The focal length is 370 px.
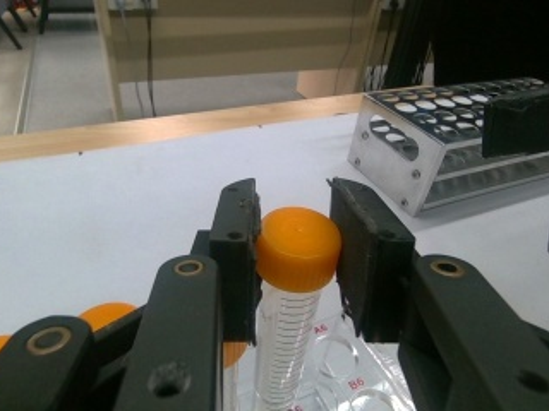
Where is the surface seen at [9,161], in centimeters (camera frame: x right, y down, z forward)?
(-25.2, -4.2, 33.8)

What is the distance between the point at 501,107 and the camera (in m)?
0.14

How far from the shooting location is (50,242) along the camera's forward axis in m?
0.26

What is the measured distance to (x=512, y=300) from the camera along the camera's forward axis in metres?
0.27

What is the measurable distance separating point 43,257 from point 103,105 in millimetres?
2093

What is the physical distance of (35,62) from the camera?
254.8 cm

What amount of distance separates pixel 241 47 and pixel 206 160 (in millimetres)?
1312

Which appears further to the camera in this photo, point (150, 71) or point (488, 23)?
point (150, 71)

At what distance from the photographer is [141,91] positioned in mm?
1677

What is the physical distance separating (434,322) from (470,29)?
1.50 meters

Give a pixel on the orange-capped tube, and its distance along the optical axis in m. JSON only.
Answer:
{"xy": [290, 290], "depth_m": 0.091}

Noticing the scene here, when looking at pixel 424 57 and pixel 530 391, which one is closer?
pixel 530 391

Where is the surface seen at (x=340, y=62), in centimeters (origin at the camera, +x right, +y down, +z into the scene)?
(30.4, -66.7, 174.7)

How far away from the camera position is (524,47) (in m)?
1.13

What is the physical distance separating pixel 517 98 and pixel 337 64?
173.2cm

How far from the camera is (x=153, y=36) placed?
4.525 feet

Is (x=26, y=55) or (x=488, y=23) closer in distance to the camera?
(x=488, y=23)

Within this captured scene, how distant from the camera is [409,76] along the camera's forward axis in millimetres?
1505
